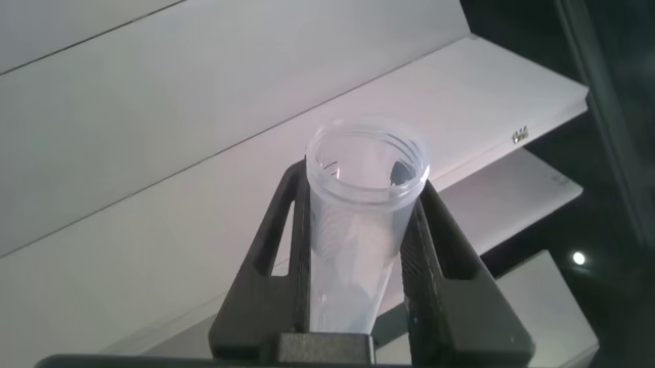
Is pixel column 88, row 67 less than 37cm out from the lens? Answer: no
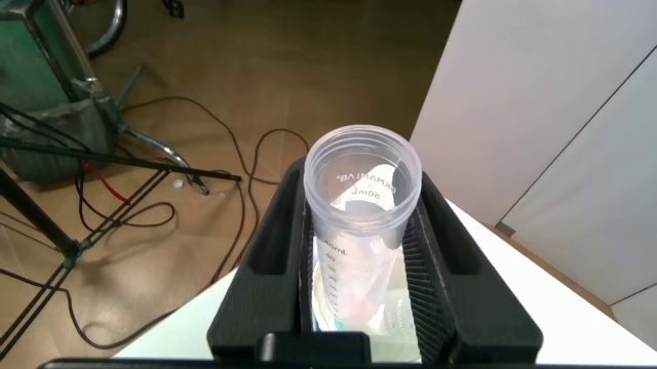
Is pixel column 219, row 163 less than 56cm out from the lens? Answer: no
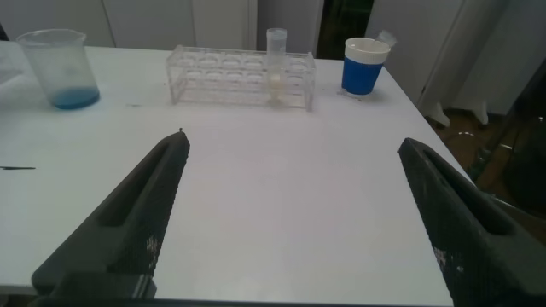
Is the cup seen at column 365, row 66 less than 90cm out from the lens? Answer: yes
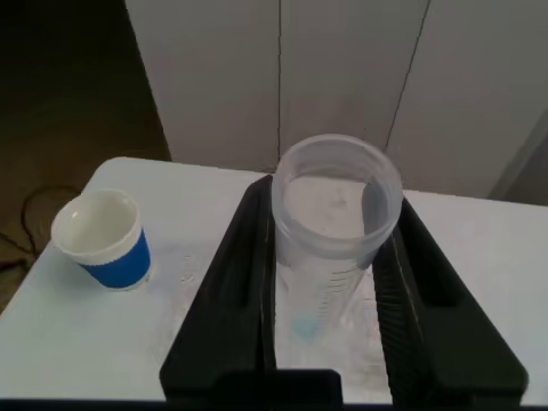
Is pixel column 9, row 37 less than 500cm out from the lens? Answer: yes
